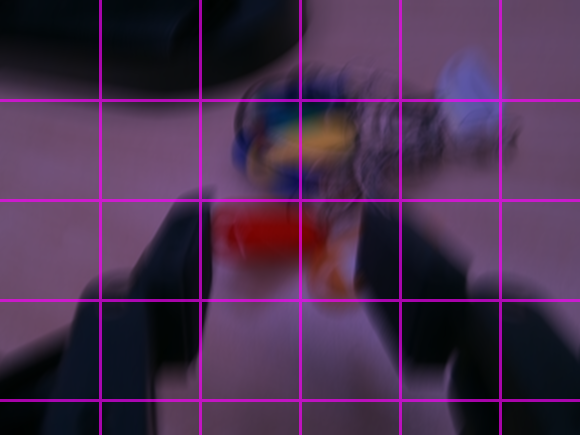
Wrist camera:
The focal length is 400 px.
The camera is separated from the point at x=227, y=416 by five inches.
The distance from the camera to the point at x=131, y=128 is eight inches.
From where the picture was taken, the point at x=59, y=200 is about seven inches away.
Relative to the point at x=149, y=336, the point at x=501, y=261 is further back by three inches.
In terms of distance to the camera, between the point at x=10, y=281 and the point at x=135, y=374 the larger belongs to the point at x=10, y=281.
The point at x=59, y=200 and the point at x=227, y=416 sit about five inches from each other.
